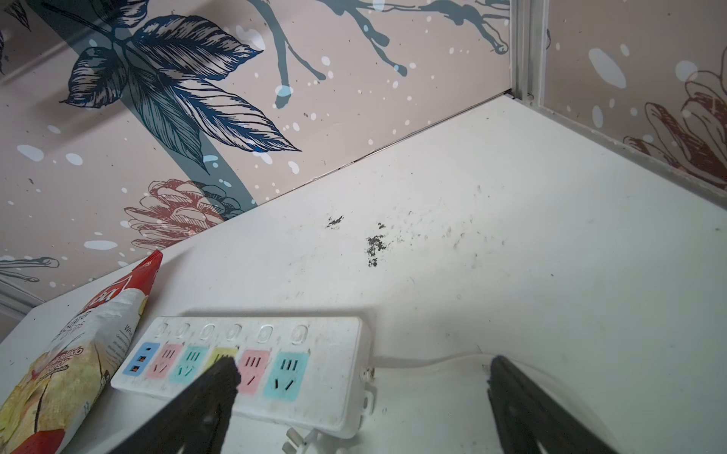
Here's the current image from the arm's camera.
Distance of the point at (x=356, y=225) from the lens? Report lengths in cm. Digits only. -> 35.9
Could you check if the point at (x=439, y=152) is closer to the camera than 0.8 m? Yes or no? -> Yes.
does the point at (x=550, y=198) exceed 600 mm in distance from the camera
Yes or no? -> No.
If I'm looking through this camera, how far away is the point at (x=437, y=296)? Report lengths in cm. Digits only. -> 24.4
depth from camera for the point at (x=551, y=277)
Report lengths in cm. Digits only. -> 21.7
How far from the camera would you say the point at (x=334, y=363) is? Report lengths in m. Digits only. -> 0.205
